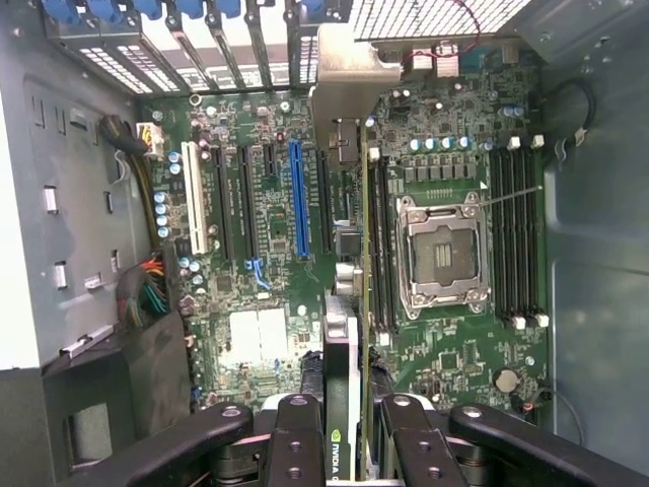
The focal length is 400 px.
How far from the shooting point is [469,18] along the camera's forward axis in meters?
0.261

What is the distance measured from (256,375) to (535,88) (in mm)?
334

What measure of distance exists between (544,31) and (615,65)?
1.94 inches

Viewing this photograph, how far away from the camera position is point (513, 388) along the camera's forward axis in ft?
1.133

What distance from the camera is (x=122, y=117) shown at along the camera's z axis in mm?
288

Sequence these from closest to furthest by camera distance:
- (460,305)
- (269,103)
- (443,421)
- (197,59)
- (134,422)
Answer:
1. (443,421)
2. (134,422)
3. (197,59)
4. (269,103)
5. (460,305)

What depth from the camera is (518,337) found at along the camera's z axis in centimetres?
34.6

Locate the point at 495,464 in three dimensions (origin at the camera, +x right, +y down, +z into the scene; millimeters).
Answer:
(41, 52, 95)

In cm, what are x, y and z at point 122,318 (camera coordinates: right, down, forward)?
(-12.9, 4.5, 25.4)

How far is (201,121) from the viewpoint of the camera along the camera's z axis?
31.4 cm

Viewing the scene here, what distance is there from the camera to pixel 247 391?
33.4 centimetres

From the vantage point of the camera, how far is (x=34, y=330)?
17.8cm

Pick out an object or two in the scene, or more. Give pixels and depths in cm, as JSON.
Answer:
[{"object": "motherboard", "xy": [447, 355], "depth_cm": 34.3}]

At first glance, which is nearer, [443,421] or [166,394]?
[443,421]

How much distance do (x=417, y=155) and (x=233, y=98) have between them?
6.07 inches

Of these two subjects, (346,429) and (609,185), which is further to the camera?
(609,185)

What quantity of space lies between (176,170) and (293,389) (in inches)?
7.92

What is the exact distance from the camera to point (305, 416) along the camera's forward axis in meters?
0.098
